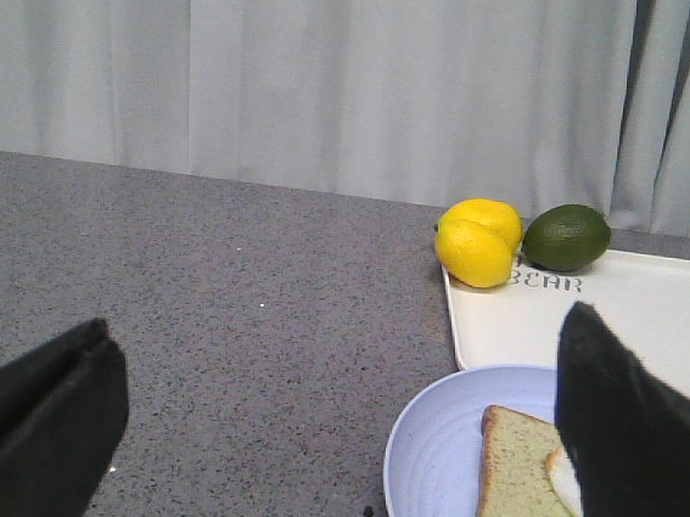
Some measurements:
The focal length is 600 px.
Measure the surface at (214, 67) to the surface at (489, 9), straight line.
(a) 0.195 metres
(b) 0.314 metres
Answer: (b)
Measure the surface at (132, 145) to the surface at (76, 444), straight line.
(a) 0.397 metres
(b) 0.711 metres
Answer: (b)
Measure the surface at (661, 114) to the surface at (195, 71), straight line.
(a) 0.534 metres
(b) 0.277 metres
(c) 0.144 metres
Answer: (a)
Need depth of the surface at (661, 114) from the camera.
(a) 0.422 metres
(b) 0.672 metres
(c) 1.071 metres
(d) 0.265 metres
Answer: (b)
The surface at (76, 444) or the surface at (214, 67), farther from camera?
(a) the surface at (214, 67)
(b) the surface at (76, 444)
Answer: (a)
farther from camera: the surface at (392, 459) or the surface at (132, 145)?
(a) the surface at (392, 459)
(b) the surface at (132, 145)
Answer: (b)
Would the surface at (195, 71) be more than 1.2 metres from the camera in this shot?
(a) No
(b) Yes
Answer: (a)
